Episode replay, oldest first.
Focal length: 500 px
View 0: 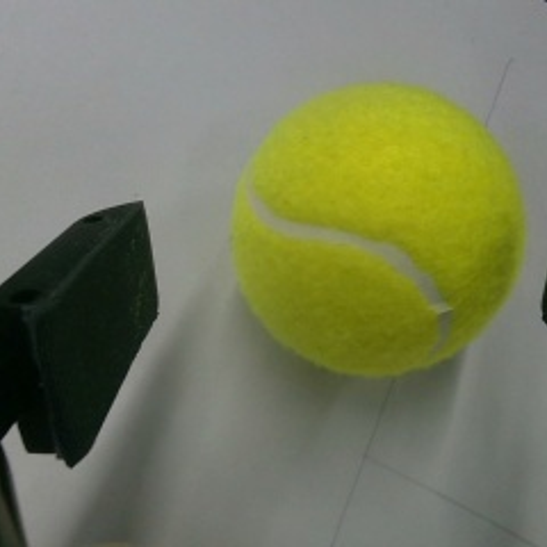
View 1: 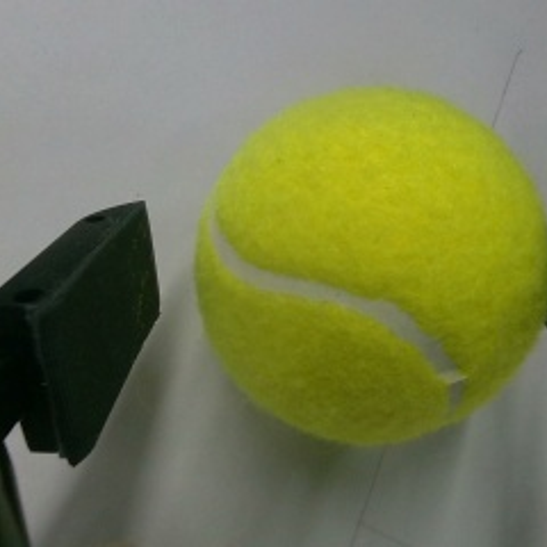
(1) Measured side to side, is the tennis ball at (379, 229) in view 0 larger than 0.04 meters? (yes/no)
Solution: Yes.
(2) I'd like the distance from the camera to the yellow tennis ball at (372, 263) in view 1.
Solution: The camera is 0.067 meters from the yellow tennis ball at (372, 263) in view 1.
